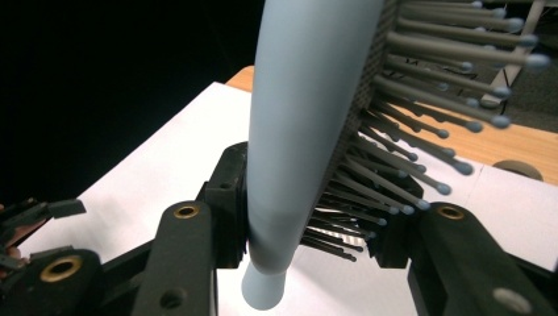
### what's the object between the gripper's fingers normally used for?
detangling and smoothing hair

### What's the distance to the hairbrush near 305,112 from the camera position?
51 millimetres

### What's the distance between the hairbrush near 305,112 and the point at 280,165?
14 millimetres

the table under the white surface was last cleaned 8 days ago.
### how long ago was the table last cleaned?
8 days ago

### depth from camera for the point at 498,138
369 millimetres

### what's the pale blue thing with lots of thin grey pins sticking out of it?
it's a hairbrush.

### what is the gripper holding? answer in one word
hairbrush

